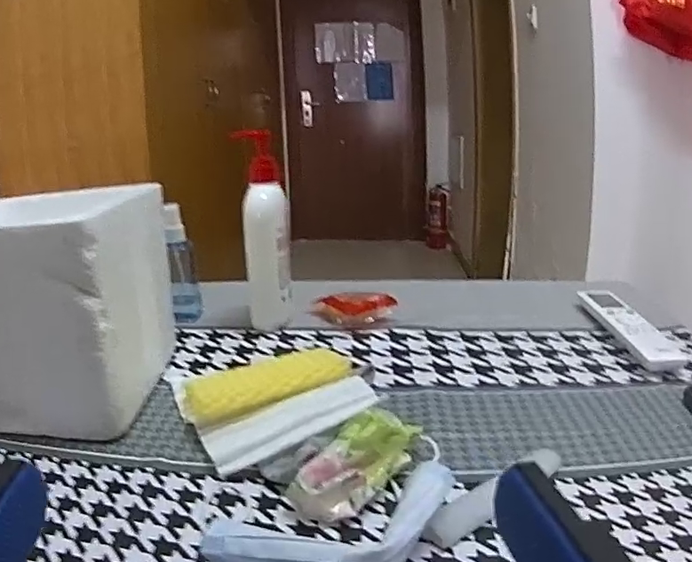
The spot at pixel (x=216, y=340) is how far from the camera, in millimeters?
About 532 mm from the camera.
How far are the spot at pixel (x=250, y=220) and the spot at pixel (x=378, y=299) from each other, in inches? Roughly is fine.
Looks like 6 in.
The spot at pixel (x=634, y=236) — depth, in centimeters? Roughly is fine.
Maybe 141 cm.
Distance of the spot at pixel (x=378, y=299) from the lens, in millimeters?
It's roughly 562 mm from the lens.
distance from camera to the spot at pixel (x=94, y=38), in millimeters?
1418 mm, roughly.
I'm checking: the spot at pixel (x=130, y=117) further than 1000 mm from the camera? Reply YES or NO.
YES.
